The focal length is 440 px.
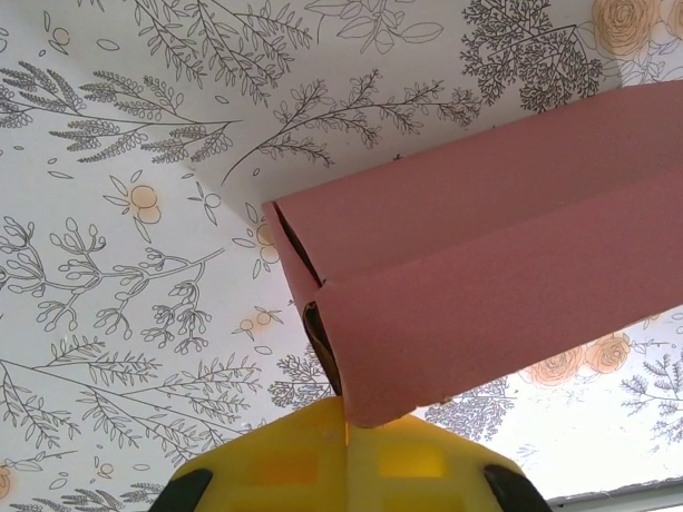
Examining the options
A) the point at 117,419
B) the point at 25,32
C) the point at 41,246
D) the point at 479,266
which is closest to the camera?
the point at 479,266

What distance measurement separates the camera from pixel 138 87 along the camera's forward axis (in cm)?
17.9

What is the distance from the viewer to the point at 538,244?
115 mm

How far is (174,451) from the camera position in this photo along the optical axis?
227mm

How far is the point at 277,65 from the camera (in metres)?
0.190

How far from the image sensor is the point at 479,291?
0.109m

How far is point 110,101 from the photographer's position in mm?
178

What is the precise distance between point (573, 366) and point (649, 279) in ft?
0.624

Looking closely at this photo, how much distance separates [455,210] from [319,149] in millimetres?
89

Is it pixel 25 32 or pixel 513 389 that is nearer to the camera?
pixel 25 32

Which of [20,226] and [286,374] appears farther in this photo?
[286,374]

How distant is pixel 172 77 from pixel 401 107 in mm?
103

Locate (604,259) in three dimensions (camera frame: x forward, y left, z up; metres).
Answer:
(0.114, -0.069, -0.001)

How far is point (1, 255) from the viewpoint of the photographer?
0.184 m

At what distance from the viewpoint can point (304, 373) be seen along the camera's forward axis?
0.761 ft

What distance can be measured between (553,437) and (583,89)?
22.0cm

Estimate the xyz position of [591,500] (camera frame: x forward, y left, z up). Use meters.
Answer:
(0.316, -0.184, -0.180)

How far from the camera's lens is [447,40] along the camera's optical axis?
0.203m

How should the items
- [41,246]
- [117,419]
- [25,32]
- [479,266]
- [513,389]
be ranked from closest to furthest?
[479,266]
[25,32]
[41,246]
[117,419]
[513,389]

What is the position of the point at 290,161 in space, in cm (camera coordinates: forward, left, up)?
(20.2, 2.4, 4.4)

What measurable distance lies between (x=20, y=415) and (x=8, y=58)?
159mm

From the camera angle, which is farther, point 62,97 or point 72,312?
point 72,312

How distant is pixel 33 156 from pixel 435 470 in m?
0.193
